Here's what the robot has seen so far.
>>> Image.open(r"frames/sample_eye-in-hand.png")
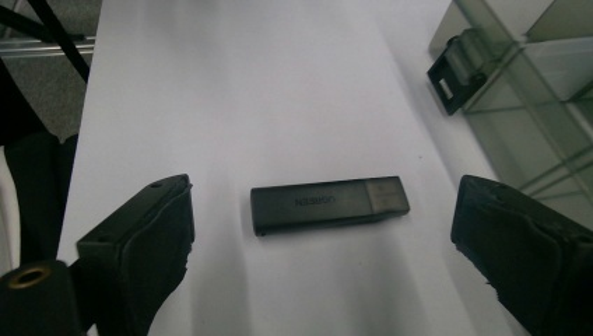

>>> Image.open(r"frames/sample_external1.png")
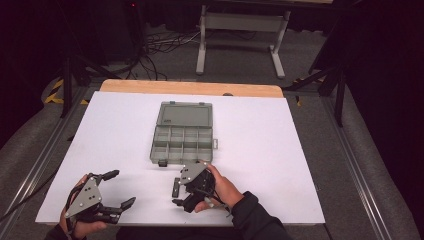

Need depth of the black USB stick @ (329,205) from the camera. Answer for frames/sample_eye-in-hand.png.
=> The distance between the lens and the black USB stick @ (329,205) is 116 millimetres.
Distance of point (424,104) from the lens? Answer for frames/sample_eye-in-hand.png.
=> The estimated depth of point (424,104) from the camera is 154 millimetres.
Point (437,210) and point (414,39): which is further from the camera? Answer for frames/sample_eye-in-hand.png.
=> Looking at point (437,210) and point (414,39), the one further back is point (414,39).
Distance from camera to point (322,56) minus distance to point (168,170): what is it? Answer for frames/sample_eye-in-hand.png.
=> From the viewpoint, point (322,56) is farther than point (168,170) by approximately 38 millimetres.
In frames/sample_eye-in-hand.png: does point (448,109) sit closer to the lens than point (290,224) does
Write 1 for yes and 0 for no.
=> 0
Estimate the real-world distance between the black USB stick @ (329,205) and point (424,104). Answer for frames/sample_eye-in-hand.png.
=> As the crow flies, the black USB stick @ (329,205) to point (424,104) is 80 millimetres.
